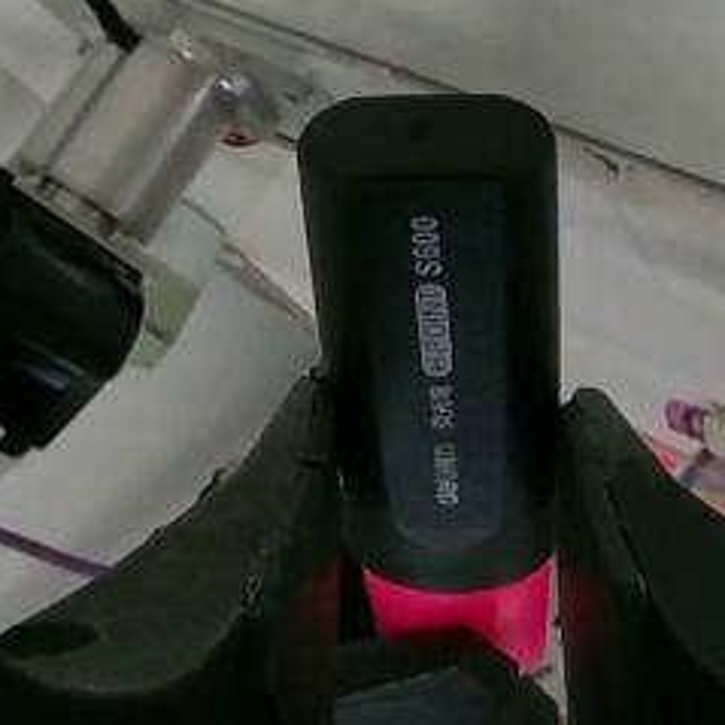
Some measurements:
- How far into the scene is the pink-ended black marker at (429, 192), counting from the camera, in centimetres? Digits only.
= 11.3
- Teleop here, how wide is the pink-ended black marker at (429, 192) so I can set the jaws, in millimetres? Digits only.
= 25
